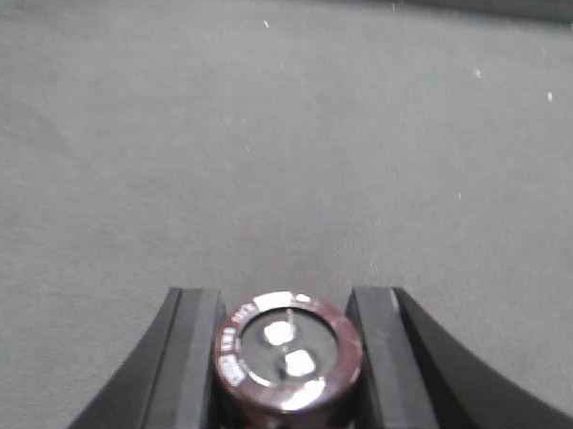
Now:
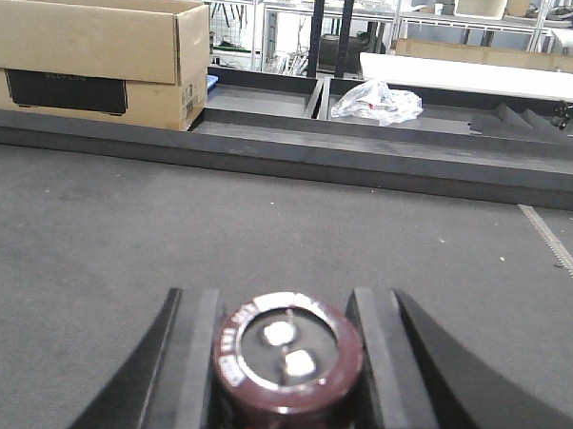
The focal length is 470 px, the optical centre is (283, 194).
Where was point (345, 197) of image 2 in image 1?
[360, 15]
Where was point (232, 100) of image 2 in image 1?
out of view
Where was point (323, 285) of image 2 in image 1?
[330, 133]
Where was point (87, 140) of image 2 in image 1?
out of view
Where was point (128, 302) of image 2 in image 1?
[88, 156]
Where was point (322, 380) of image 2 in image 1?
moved
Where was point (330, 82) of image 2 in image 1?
out of view
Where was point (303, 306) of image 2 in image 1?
moved
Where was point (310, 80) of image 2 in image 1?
out of view
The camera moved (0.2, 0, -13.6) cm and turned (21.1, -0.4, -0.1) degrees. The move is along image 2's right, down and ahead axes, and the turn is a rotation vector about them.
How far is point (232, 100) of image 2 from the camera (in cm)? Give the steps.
Match in image 1: out of view, so can't triangulate
Estimated depth ≈ 165.7 cm
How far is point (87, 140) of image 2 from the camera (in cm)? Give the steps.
Match in image 1: out of view, so can't triangulate
Estimated depth ≈ 97.6 cm
